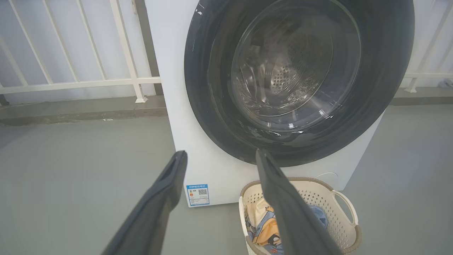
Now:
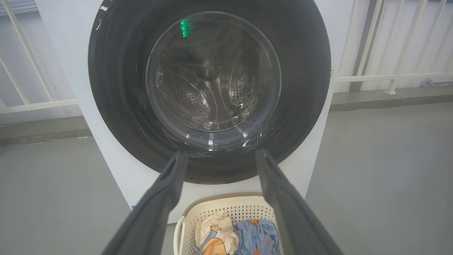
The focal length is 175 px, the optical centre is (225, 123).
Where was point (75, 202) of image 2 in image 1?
[113, 183]
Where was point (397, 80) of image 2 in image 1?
[418, 79]
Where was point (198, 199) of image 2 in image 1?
[251, 181]
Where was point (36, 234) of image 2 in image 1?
[78, 213]
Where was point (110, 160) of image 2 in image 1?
[177, 140]
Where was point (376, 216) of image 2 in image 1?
[409, 205]
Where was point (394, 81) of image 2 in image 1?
[415, 80]
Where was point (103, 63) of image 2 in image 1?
[201, 38]
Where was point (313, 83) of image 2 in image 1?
[390, 72]
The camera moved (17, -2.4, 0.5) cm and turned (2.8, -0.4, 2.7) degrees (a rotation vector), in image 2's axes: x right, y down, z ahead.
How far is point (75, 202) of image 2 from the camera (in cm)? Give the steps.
Same point in image 1: (113, 183)
Lens distortion: too large to triangulate
Depth ≈ 67.9 cm
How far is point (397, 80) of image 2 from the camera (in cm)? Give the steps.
Same point in image 1: (418, 79)
Lens distortion: too large to triangulate
Depth ≈ 131.7 cm
